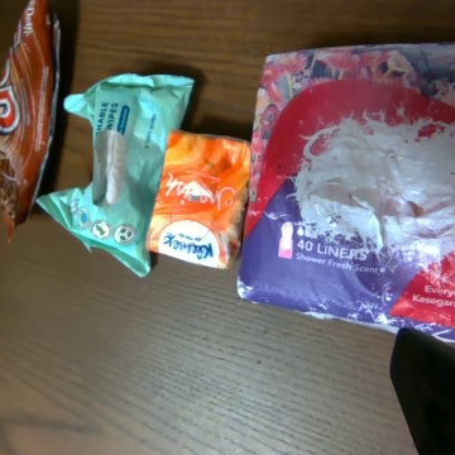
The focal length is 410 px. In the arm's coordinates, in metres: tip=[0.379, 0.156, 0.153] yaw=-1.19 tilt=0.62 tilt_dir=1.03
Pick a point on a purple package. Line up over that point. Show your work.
Purple package: at (413, 210)
Going straight down, the gripper lands at: (265, 309)
Offset right in the image ≈ 0.062 m
Offset up in the image ≈ 0.045 m
Image right, in the arm's axes = (cos(yaw), sin(yaw)) = (cos(-1.19), sin(-1.19)) = (0.372, -0.928)
Image up, in the arm's axes = (-sin(yaw), cos(yaw)) = (0.928, 0.372)
Move = offset right × image right + offset up × image up = 0.062 × (0.372, -0.928) + 0.045 × (0.928, 0.372) = (0.065, -0.041) m
New position = tip + move = (0.379, 0.156) + (0.065, -0.041) = (0.444, 0.115) m
Length of the move = √(0.065² + (-0.041)²) = 0.077 m
Lined up to begin with (within 0.02 m)? 0.077 ≥ 0.02, so no
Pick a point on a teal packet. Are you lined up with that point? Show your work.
Teal packet: at (133, 105)
Going straight down, the gripper lands at: (265, 309)
Offset right in the image ≈ -0.079 m
Offset up in the image ≈ 0.114 m
Image right, in the arm's axes = (cos(yaw), sin(yaw)) = (cos(-1.19), sin(-1.19)) = (0.372, -0.928)
Image up, in the arm's axes = (-sin(yaw), cos(yaw)) = (0.928, 0.372)
Move = offset right × image right + offset up × image up = -0.079 × (0.372, -0.928) + 0.114 × (0.928, 0.372) = (0.076, 0.116) m
New position = tip + move = (0.379, 0.156) + (0.076, 0.116) = (0.455, 0.272) m
Length of the move = √(0.076² + 0.116²) = 0.139 m
Lined up (within 0.02 m)? 0.139 ≥ 0.02, so no
